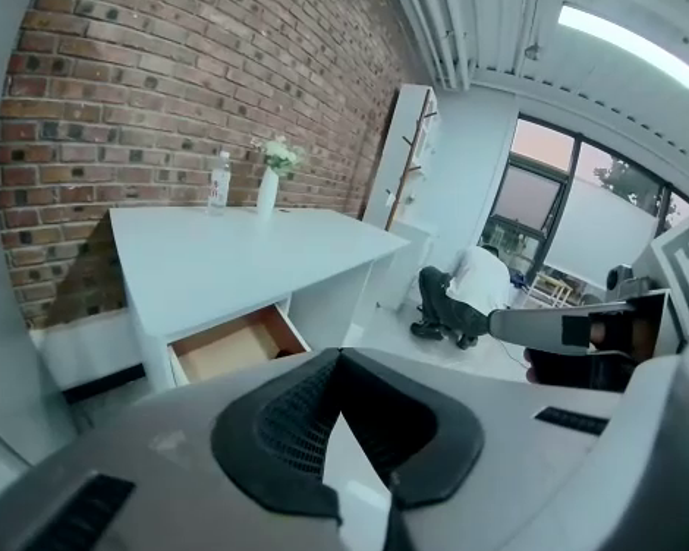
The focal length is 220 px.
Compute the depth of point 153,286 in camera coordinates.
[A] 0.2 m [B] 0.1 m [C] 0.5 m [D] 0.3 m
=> [D]
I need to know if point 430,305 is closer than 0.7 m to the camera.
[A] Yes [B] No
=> [B]
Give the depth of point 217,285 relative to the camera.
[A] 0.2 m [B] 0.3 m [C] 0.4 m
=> [C]
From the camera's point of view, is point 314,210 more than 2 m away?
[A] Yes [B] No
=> [B]
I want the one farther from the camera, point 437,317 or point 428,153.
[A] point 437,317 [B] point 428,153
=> [B]
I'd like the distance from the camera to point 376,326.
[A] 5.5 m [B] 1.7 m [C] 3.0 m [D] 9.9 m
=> [B]
